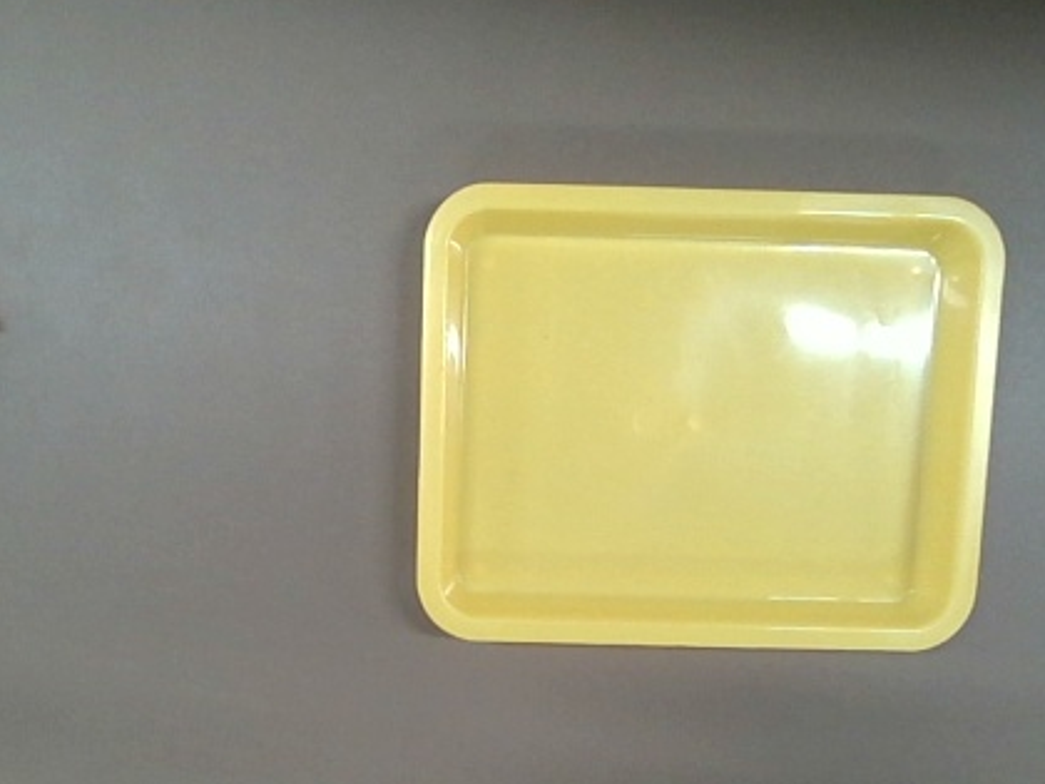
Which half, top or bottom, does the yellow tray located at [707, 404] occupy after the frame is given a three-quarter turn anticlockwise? bottom
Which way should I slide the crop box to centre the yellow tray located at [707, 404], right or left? right
